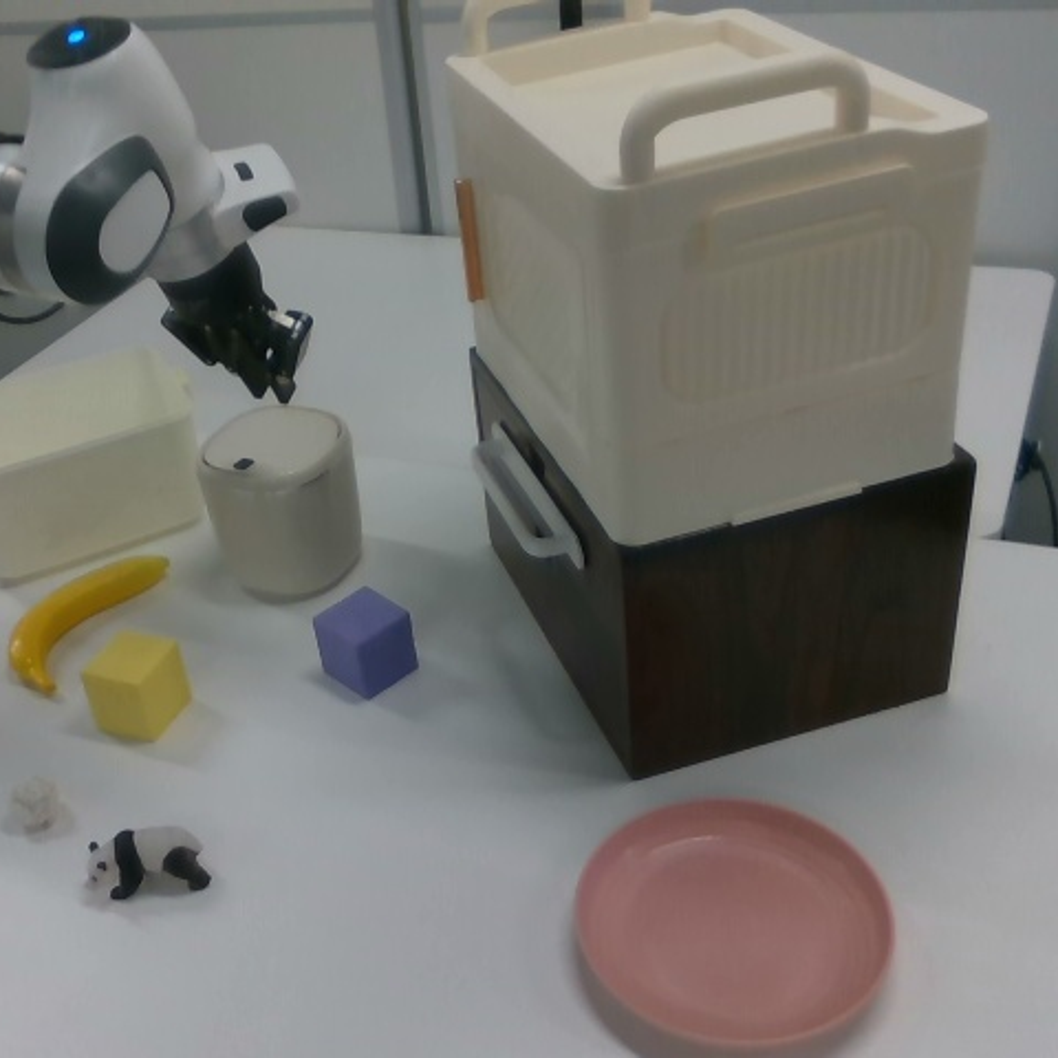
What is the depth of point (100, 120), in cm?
84.0
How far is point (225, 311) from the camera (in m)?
1.006
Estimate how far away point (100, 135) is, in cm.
84.1
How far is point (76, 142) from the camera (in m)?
0.833
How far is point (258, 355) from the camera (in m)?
1.064
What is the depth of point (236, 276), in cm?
99.3
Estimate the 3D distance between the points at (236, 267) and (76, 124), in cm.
18.7
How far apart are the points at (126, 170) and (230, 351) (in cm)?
25.7
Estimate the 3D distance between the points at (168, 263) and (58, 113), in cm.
14.6
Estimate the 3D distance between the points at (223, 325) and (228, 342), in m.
0.024
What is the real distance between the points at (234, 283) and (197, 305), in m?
0.033
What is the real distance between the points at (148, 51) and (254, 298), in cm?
21.1
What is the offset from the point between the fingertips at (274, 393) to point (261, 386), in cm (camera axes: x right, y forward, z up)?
-1.1, 0.1, 0.6
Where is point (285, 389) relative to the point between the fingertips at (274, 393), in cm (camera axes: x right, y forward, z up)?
1.1, -2.6, 0.1
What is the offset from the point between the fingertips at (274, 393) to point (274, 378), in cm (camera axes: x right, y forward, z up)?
0.4, -4.5, 0.8
